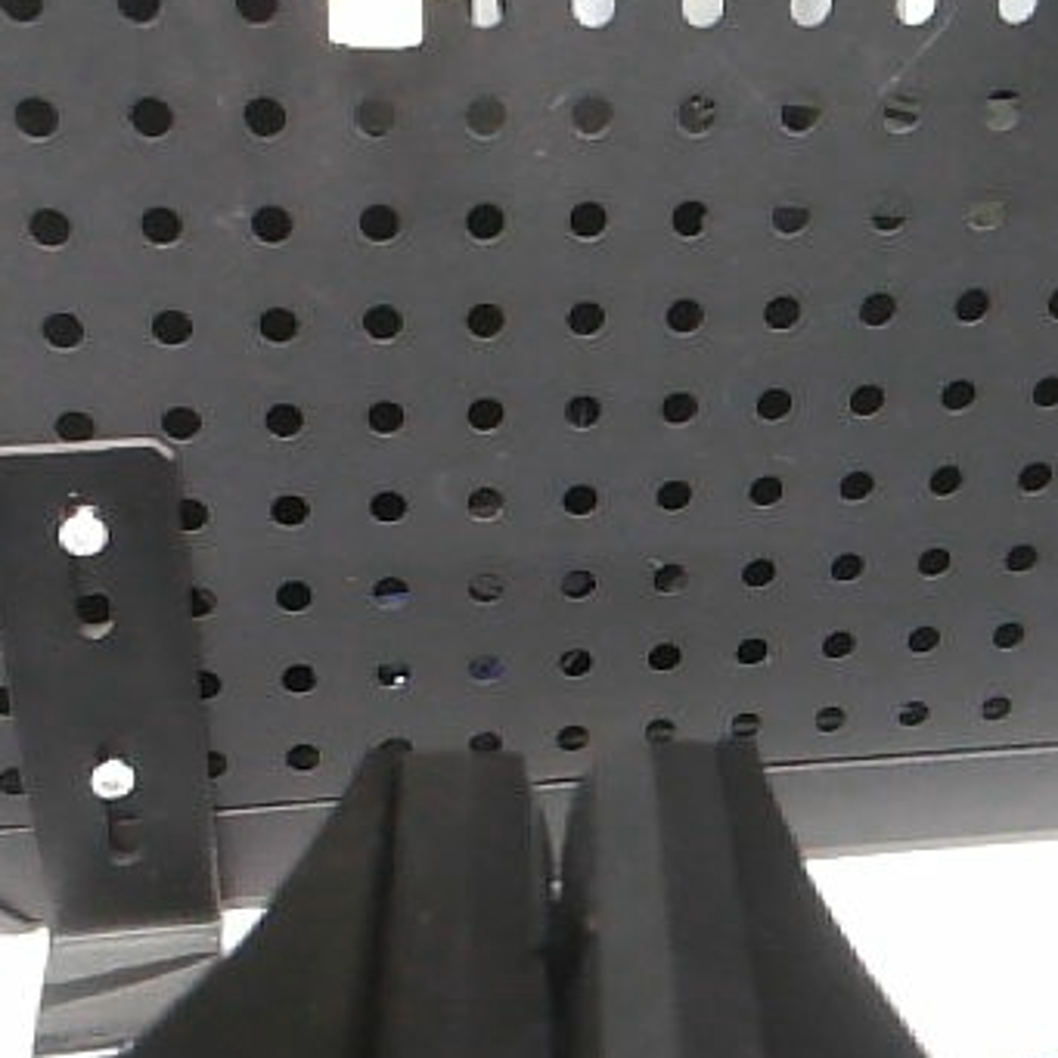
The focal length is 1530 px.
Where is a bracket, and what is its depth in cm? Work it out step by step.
Position in the image: (82, 535)
Edge pixels: (27, 778), (206, 761)
Span in the image = sqrt((206 - 27)**2 + (778 - 761)**2) = 180 px
Physical span ~ 2.9 cm
Distance = focal length * physical span / span in the image = 1530 * 2.9 / 180 = 24.6 cm
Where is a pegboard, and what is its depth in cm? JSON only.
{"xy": [842, 333], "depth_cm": 24.8}
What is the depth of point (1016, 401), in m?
0.258
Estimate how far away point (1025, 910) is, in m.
0.291
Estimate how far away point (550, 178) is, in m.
0.231
